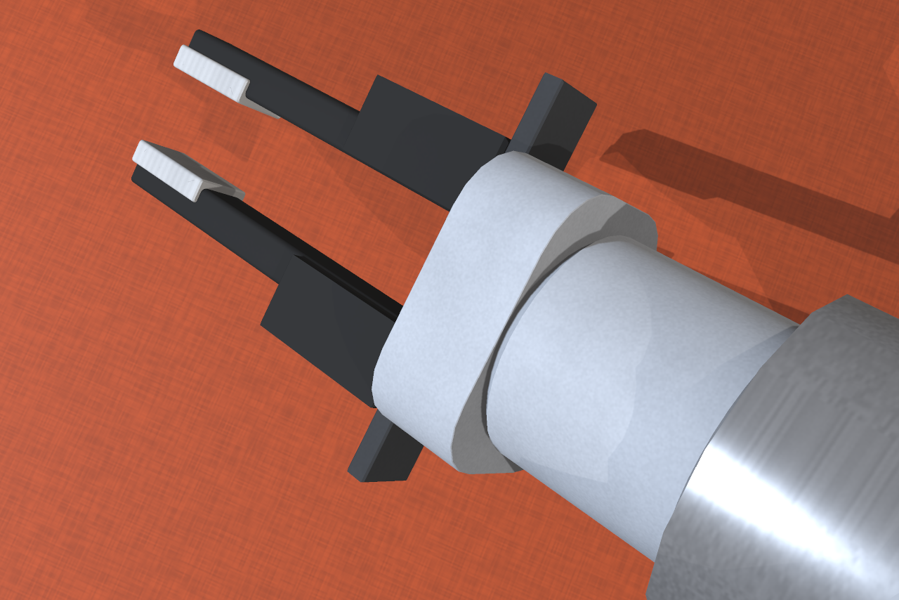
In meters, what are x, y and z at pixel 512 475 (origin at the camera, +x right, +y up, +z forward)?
(0.027, -0.075, 0.431)

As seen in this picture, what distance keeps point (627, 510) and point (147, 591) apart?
289 millimetres

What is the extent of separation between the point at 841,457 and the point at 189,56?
21.9 centimetres

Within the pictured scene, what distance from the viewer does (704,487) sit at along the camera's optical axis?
17.3 cm

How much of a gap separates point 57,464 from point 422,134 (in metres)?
0.265

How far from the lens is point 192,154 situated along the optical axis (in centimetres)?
45.0

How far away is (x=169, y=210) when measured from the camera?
44.6cm

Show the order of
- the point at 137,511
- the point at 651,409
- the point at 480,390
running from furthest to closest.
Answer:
the point at 137,511 → the point at 480,390 → the point at 651,409

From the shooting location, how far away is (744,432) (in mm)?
171

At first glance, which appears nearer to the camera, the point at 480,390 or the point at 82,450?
the point at 480,390

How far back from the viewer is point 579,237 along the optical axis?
0.216 metres

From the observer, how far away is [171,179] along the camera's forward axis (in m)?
0.298

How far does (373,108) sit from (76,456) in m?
0.249

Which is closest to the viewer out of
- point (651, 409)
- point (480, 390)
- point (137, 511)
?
point (651, 409)

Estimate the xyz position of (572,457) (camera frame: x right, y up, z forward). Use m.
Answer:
(0.024, -0.031, 0.201)

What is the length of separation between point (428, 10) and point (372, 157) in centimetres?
22.7

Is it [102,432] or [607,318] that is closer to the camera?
[607,318]

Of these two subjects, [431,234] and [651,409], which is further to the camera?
[431,234]

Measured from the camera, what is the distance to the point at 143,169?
30.8 centimetres

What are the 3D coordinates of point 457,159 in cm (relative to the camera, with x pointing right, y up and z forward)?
(0.2, 3.4, 24.2)

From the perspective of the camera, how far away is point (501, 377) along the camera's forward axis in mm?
209

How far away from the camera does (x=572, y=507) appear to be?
0.429 metres

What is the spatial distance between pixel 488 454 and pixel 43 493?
270 millimetres
